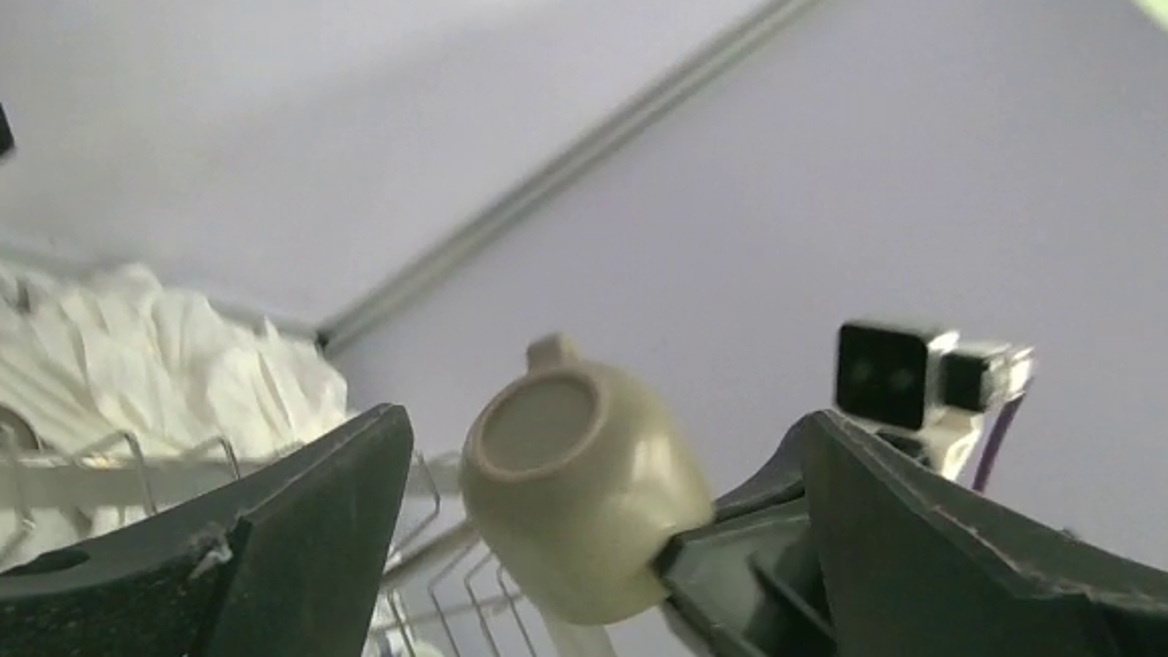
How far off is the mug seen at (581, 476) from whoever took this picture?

Maybe 19.7cm.

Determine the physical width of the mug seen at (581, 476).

6.1cm wide.

